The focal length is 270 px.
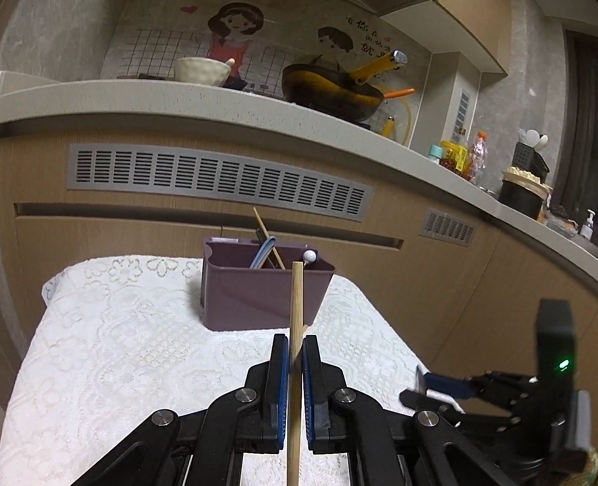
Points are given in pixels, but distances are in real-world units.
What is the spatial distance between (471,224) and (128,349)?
0.93m

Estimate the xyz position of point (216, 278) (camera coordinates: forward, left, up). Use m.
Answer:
(0.319, 0.102, -0.042)

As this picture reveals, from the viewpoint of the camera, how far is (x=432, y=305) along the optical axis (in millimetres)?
828

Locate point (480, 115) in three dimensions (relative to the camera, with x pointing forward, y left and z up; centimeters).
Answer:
(99.1, -88.4, 65.1)

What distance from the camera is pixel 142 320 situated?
319 millimetres

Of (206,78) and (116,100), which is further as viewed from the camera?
(206,78)

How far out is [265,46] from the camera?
0.82m

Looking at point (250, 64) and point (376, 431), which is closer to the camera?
point (376, 431)

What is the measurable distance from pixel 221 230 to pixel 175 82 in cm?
27.7

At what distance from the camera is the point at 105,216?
0.39m

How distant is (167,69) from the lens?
731mm

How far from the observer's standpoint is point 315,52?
883 mm

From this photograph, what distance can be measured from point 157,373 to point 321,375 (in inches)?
10.06

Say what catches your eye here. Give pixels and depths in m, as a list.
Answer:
- single chopstick (295, 360): 0.113 m
- table (126, 368): 0.239 m
- purple bin (264, 294): 0.355 m

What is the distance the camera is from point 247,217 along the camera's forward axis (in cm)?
49.4

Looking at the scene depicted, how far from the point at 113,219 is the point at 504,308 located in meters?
1.08

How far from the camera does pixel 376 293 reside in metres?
0.69
